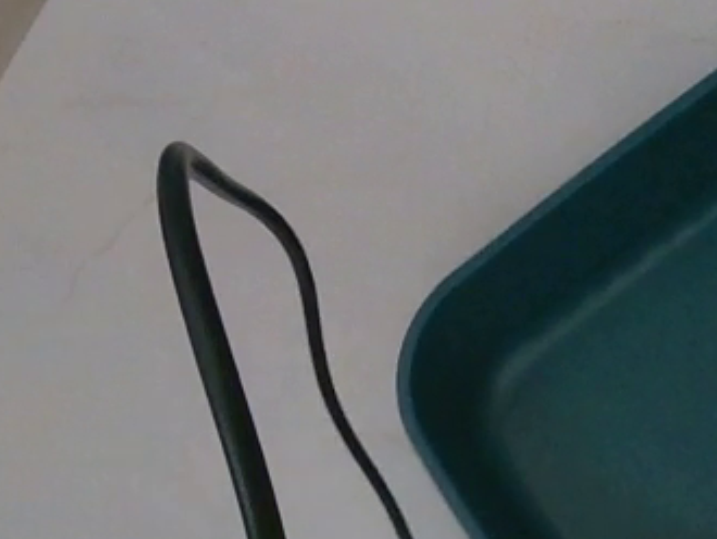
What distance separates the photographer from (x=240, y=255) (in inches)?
17.99

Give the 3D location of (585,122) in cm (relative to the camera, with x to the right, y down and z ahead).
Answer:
(10.2, -6.6, 40.4)

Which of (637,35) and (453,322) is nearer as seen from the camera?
(453,322)

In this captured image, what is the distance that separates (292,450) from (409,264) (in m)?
0.104

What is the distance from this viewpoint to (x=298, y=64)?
0.494 meters

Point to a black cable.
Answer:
(233, 377)

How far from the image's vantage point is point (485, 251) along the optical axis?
0.323 meters

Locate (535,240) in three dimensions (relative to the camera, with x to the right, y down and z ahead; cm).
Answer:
(6.5, -1.0, 32.8)

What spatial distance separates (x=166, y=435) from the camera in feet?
1.410

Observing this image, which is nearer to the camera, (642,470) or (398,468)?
(642,470)

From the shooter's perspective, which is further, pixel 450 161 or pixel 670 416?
pixel 450 161

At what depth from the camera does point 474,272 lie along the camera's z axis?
1.057 feet

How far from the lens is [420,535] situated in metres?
0.356

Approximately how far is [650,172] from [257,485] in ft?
0.942

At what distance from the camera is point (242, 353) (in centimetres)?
43.2

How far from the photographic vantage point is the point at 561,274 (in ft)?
1.147

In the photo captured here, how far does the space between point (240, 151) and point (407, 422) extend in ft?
0.766

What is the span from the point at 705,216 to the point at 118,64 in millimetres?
381
